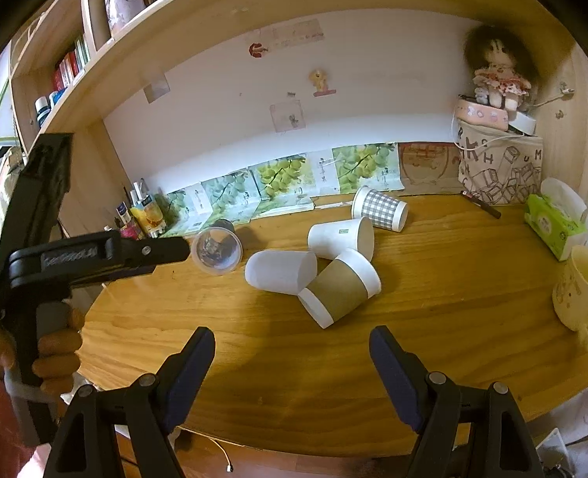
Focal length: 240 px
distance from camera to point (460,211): 39.5cm
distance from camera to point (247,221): 56.4cm
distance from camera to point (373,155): 52.2cm
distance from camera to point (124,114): 51.3cm
